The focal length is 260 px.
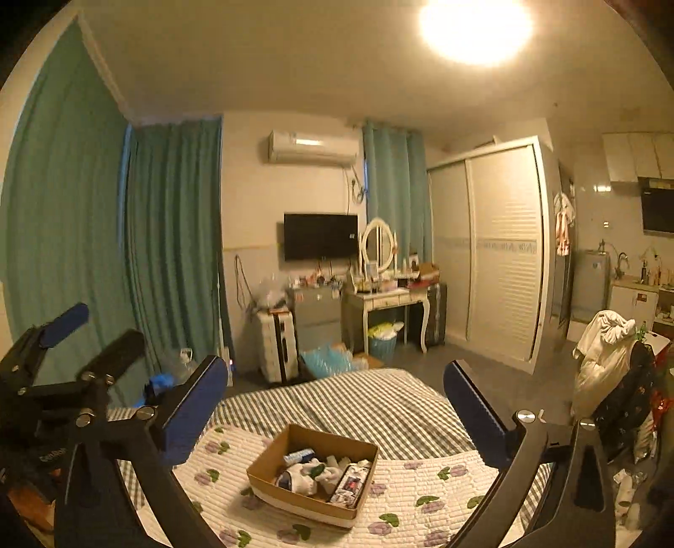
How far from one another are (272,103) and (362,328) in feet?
7.452

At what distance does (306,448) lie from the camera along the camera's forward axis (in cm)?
52.7

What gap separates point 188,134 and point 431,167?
261.5cm

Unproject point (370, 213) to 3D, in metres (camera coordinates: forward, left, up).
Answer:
(2.585, -0.357, 0.714)

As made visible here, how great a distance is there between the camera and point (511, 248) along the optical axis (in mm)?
1912

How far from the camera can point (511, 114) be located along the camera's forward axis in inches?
71.94

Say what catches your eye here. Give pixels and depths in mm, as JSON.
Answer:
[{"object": "cardboard box", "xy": [270, 458], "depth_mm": 453}, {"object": "wall TV", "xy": [320, 236], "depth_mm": 2370}, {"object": "flowered quilt", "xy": [421, 485], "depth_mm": 425}, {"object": "grey checked bedspread", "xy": [358, 405], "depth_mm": 742}, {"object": "suitcase", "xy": [278, 346], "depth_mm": 1968}, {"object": "sliding wardrobe", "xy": [497, 253], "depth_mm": 2058}]

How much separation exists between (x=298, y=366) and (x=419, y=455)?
62.81 inches

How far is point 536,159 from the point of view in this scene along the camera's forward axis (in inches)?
58.77

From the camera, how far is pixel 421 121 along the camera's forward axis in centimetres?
239.6

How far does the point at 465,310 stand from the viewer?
2498 mm

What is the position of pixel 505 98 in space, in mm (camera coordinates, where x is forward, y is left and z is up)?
(1597, -1607, 1747)

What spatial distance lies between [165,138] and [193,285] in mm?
1433

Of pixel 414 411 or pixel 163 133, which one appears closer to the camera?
pixel 414 411

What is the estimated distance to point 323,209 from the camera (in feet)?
7.935

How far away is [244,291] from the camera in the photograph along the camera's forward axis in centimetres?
219.5

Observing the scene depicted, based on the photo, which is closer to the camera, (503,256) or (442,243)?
(503,256)

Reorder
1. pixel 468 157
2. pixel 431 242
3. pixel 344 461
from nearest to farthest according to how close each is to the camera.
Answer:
pixel 344 461, pixel 468 157, pixel 431 242
